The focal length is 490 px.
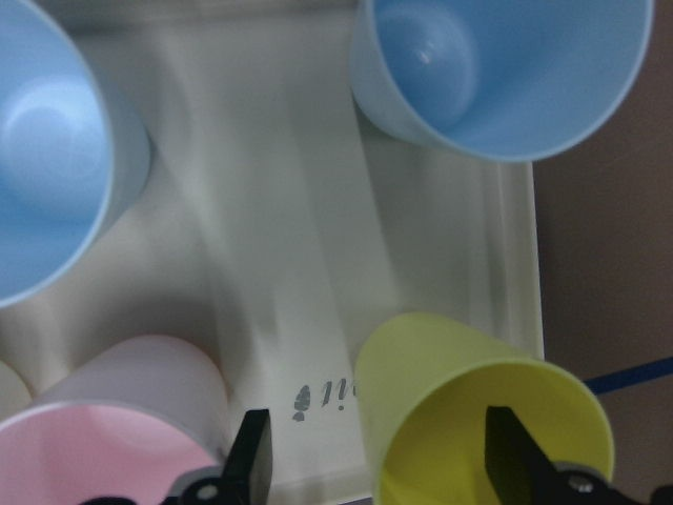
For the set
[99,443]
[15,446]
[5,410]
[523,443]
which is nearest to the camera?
[523,443]

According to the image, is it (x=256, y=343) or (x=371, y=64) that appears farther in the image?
(x=256, y=343)

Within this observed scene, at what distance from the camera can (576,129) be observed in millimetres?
132

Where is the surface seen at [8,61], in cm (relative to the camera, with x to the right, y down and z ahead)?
(-10.8, -6.3, 15.8)

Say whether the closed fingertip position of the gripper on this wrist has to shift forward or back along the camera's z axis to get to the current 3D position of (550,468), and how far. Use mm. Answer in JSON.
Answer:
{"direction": "back", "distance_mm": 48}

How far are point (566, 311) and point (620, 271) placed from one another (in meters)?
0.03

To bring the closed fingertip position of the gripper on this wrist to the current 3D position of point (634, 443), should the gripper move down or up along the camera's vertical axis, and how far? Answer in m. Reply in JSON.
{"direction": "down", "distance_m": 0.043}

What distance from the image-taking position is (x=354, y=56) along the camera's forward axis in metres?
0.16

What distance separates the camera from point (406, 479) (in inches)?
7.09

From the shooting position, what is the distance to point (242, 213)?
201mm

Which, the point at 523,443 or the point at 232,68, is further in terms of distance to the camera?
the point at 232,68

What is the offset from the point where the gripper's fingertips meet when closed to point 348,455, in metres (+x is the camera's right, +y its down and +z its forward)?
(-0.008, 0.037, 0.070)

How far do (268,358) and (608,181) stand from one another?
0.18 m

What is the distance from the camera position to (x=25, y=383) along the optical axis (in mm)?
199

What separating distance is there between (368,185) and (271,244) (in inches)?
1.88

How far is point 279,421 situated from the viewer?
0.22 m

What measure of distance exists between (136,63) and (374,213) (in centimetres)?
10.9

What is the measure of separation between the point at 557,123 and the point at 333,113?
0.290 ft

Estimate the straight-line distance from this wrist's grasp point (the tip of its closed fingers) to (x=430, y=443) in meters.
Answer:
0.04

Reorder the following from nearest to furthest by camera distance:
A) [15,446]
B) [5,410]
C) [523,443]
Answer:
[523,443], [15,446], [5,410]

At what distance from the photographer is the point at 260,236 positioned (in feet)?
0.67

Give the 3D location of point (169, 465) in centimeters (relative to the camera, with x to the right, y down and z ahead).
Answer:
(-7.2, 9.0, 20.7)

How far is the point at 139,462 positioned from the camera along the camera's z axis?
20.5 cm

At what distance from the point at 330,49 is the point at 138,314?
0.434 ft

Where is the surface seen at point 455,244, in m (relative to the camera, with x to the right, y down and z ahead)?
(0.052, -0.004, 0.220)

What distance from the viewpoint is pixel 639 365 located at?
25.1 cm

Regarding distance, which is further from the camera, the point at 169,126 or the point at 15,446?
the point at 169,126
